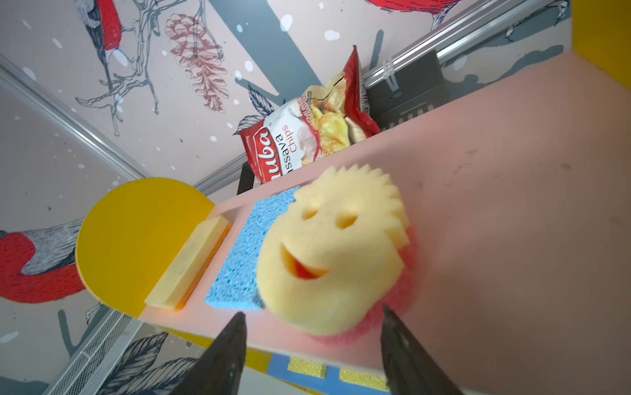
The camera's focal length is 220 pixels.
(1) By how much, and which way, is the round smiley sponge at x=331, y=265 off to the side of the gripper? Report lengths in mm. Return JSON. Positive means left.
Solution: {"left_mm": -9}
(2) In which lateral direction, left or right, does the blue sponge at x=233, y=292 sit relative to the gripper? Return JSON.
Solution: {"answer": "left"}
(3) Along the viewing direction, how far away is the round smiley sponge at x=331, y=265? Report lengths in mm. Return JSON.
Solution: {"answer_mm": 114}
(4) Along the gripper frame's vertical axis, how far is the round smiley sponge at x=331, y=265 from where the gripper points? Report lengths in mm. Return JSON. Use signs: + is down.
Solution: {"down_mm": -7}
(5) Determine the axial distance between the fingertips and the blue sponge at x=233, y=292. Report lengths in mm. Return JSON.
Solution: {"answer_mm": 72}
